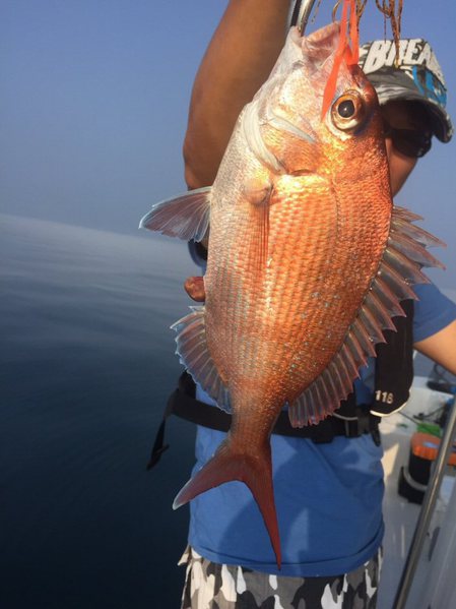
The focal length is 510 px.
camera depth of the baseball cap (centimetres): 84.6
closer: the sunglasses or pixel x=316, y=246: pixel x=316, y=246
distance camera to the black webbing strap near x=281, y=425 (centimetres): 85.8
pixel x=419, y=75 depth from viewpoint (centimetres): 85.2
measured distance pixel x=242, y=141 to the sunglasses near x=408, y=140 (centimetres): 44.6
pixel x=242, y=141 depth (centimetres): 59.8
